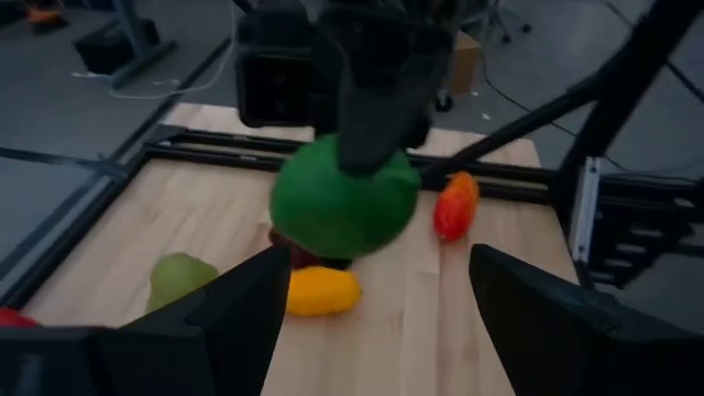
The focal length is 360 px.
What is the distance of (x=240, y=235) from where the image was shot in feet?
1.766

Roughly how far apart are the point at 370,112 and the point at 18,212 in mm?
2198

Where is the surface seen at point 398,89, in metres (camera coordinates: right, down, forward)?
(0.018, -0.045, 0.143)

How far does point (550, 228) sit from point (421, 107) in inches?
20.51

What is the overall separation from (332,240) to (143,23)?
3289 millimetres

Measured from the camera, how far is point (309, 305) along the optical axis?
0.429 metres

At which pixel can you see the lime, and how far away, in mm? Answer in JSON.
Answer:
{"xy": [343, 204], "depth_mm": 129}

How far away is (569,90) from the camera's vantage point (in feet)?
1.568

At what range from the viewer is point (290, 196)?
0.434 feet

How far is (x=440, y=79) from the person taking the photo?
15.1 centimetres

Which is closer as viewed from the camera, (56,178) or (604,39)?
(56,178)

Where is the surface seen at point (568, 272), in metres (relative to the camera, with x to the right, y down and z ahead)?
(0.308, 0.103, 0.510)

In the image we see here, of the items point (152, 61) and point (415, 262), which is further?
point (152, 61)

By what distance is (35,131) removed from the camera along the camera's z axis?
2095 millimetres

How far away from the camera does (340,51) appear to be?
14.9 cm

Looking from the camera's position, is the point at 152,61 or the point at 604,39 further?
the point at 604,39

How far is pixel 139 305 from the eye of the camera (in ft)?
1.495

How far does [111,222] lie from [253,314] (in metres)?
0.593
